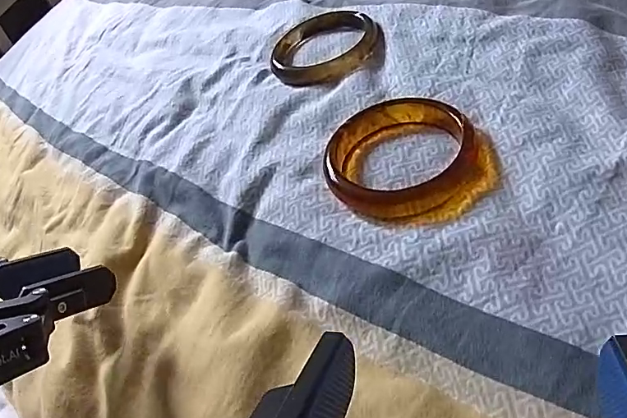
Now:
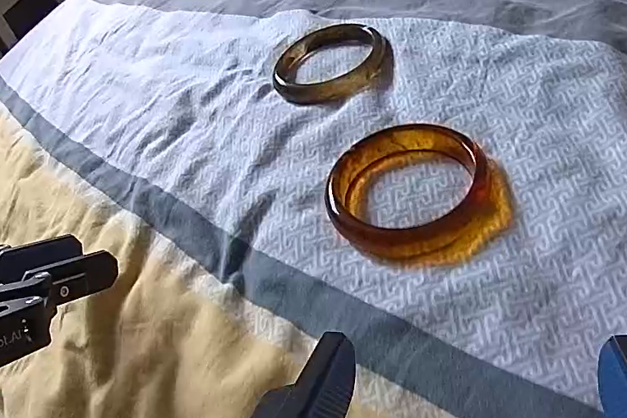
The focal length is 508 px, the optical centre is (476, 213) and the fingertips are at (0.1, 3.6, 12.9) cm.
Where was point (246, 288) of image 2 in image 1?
[249, 254]
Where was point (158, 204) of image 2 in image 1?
[163, 184]
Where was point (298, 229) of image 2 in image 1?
[299, 197]
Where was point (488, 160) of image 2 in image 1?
[475, 129]
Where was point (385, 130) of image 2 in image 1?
[378, 105]
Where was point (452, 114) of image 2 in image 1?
[441, 89]
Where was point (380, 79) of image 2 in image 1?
[372, 60]
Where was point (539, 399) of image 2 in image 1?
[527, 341]
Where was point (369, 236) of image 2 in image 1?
[365, 199]
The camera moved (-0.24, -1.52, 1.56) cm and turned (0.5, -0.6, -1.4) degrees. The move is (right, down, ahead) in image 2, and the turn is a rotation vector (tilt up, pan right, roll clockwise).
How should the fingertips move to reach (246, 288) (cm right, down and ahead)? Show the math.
Match in image 1: (249, 254)
Lens distortion: too large to triangulate
Depth by eye ≈ 21.4 cm
Right of the camera ≈ -10.6 cm
Down from the camera ≈ 3.4 cm
Offset = (right, down, depth) - fingertips = (-10.6, 3.4, 21.4) - (0.1, 3.6, 12.9) = (-10.7, -0.2, 8.5) cm
Would the fingertips close on that exact spot? no
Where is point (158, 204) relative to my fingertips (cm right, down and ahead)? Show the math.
Match in image 1: (163, 184)
Lens distortion: too large to triangulate
Depth by eye ≈ 25.9 cm
Right of the camera ≈ -19.0 cm
Down from the camera ≈ -0.5 cm
Offset = (right, down, depth) - fingertips = (-19.0, -0.5, 25.9) - (0.1, 3.6, 12.9) = (-19.1, -4.1, 13.0) cm
Would the fingertips close on that exact spot? no
